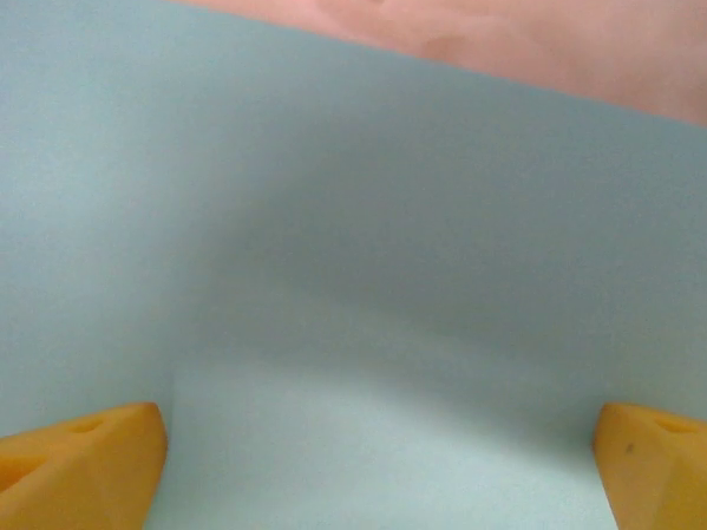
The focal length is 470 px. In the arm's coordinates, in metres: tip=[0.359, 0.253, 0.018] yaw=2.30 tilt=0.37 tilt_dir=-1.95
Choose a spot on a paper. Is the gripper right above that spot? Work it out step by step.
Paper: pixel (493, 257)
Spot straight below the gripper: (387, 409)
Offset right in the picture ≈ 0.022 m
Offset up in the picture ≈ 0.034 m
Picture right, in the arm's axes = (cos(yaw), sin(yaw)) = (cos(2.30), sin(2.30)) = (-0.666, 0.746)
Picture up, in the arm's axes = (-sin(yaw), cos(yaw)) = (-0.746, -0.666)
Move = offset right * picture right + offset up * picture up = 0.022 * (-0.666, 0.746) + 0.034 * (-0.746, -0.666) = (-0.040, -0.006) m
Goal = tip + move = (0.359, 0.253) + (-0.040, -0.006) = (0.319, 0.247) m
Distance to move = sqrt((-0.040)^2 + (-0.006)^2) = 0.040 m
Lined up (within 0.02 m)? 0.040 >= 0.02, so no
